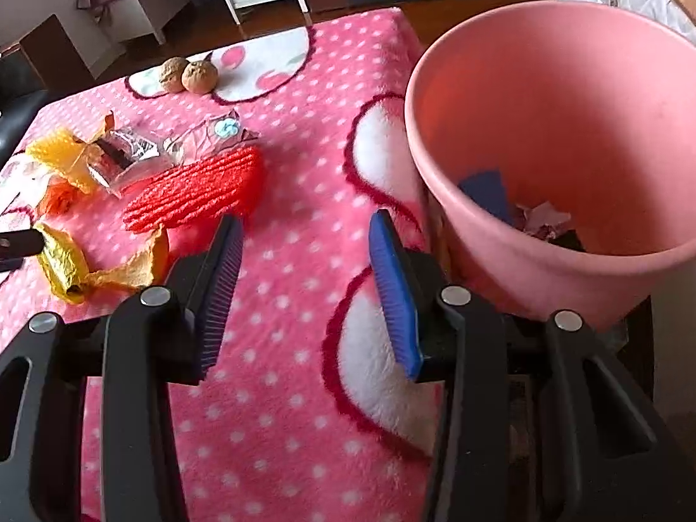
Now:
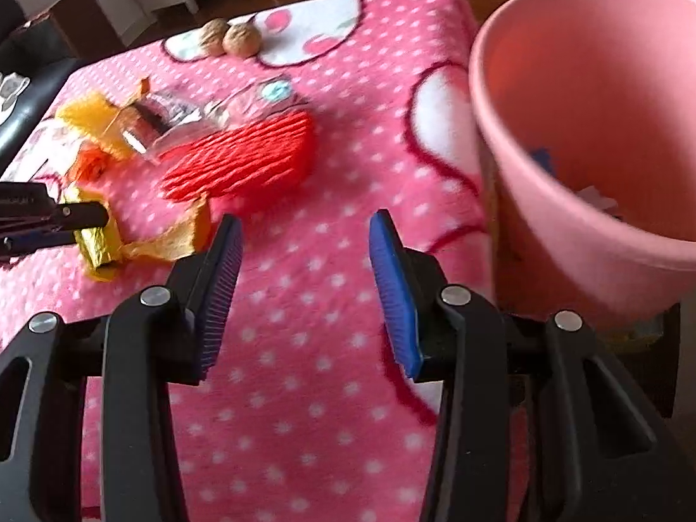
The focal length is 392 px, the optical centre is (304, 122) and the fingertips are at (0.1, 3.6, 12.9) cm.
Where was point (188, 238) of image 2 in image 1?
[148, 266]
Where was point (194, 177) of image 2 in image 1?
[152, 209]
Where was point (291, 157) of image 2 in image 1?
[237, 190]
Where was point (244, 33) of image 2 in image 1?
[201, 70]
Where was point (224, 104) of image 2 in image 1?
[181, 140]
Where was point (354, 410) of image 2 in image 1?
[299, 420]
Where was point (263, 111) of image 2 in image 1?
[215, 146]
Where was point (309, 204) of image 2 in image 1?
[257, 233]
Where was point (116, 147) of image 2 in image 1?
[82, 182]
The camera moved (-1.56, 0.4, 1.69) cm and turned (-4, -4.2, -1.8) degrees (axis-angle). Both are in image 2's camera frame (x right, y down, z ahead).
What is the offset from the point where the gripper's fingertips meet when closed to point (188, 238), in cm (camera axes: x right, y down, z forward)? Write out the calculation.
In image 1: (148, 266)
Lens distortion: too large to triangulate
Depth: about 21.6 cm
Right of the camera: about -6.8 cm
Down from the camera: about 6.8 cm
Offset = (right, down, depth) - fingertips = (-6.8, 6.8, 21.6) - (0.1, 3.6, 12.9) = (-6.9, 3.2, 8.7) cm
Between the fingers? no
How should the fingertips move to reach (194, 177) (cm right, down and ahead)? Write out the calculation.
In image 1: (152, 209)
Lens distortion: too large to triangulate
Depth: about 22.3 cm
Right of the camera: about -6.5 cm
Down from the camera: about 3.2 cm
Offset = (right, down, depth) - fingertips = (-6.5, 3.2, 22.3) - (0.1, 3.6, 12.9) = (-6.6, -0.4, 9.4) cm
Between the fingers? no
